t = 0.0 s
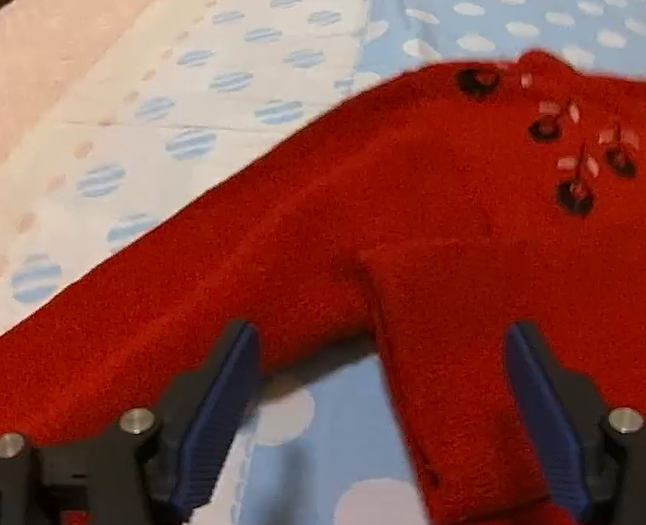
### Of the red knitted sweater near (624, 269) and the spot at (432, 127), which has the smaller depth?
The red knitted sweater near (624, 269)

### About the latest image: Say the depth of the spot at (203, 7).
38.7 cm

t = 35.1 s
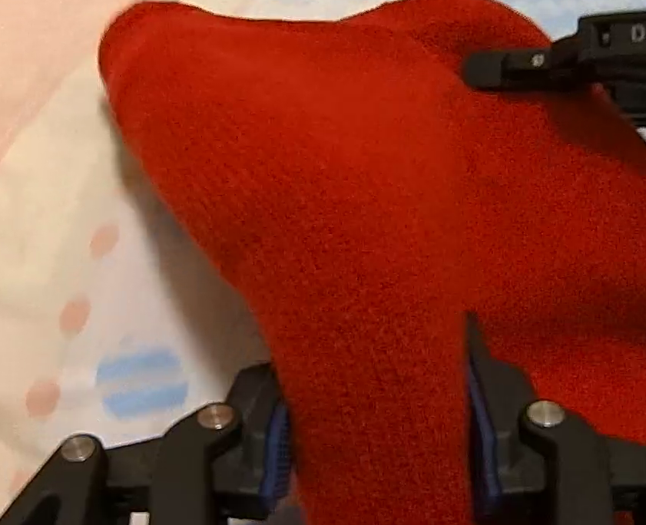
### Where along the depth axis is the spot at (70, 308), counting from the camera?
15.3 cm

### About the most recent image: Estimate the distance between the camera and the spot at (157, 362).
15.2 cm

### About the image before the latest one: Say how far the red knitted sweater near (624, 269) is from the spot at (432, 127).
12.4 cm

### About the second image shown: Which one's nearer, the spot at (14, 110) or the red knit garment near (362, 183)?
The red knit garment near (362, 183)

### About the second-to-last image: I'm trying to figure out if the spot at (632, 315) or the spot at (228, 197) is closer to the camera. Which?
The spot at (632, 315)

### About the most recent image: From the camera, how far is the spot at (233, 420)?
7.9 cm

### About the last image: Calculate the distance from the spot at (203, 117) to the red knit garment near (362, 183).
4.3 cm

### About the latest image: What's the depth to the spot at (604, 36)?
9.8 cm

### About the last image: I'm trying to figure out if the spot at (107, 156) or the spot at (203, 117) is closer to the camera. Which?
The spot at (203, 117)

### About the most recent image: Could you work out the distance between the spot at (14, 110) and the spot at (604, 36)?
25.7 cm

